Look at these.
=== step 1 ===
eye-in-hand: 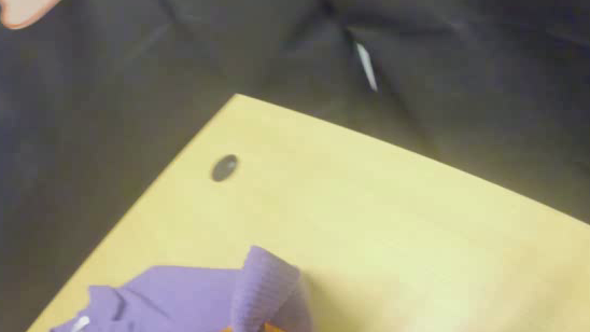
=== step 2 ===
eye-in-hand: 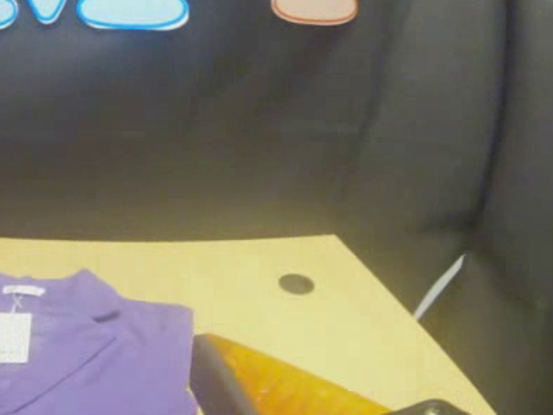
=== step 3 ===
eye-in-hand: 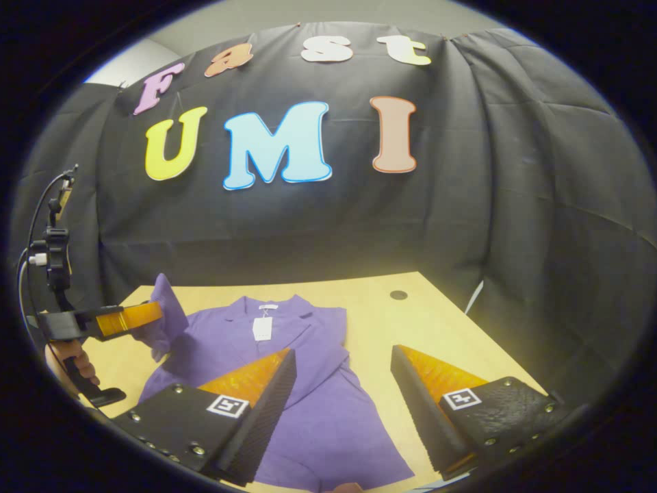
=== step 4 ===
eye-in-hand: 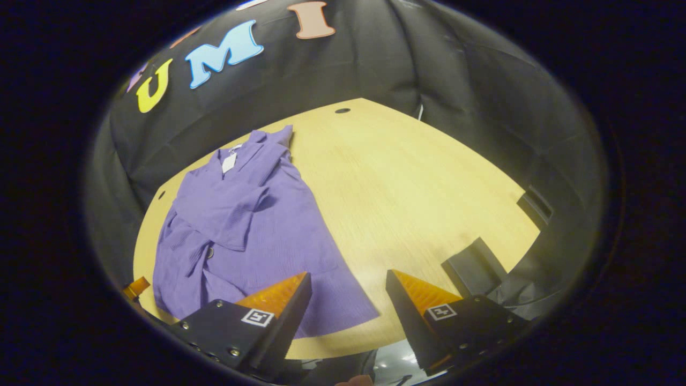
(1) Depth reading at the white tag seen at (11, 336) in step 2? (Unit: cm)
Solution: roughly 42.5 cm
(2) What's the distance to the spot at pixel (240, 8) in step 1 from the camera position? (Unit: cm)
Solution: roughly 56.5 cm
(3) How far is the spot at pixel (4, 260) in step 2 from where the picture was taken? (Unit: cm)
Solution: roughly 56.3 cm
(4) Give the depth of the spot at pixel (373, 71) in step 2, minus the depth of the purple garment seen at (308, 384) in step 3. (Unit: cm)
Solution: 42.8 cm
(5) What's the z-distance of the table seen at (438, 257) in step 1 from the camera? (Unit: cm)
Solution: roughly 31.4 cm
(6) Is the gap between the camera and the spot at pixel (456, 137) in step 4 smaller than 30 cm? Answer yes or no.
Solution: no
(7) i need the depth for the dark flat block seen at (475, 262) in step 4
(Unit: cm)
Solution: roughly 13.7 cm
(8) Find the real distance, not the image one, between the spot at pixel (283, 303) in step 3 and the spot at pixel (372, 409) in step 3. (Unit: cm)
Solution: roughly 40.1 cm
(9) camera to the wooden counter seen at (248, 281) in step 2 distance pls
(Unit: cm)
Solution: roughly 66.5 cm
